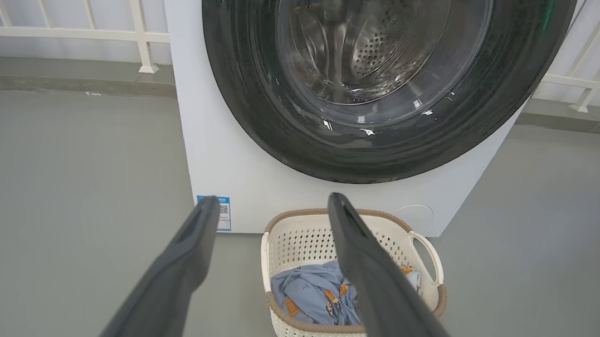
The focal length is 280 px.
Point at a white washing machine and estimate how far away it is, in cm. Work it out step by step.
Position in the image: (360, 64)
Endpoints: (178, 98), (527, 98)
Size in the image = 527 − 178 = 349 px
Actual size ≈ 51.4 cm
Depth = focal length × actual size ÷ size in the image = 280 × 51.4 ÷ 349 = 41.2 cm
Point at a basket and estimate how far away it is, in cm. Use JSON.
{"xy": [298, 243], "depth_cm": 56.0}
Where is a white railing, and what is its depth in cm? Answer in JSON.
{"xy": [6, 30], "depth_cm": 106.5}
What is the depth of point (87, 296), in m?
0.490
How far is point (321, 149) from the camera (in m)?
0.447
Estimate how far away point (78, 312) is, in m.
0.466
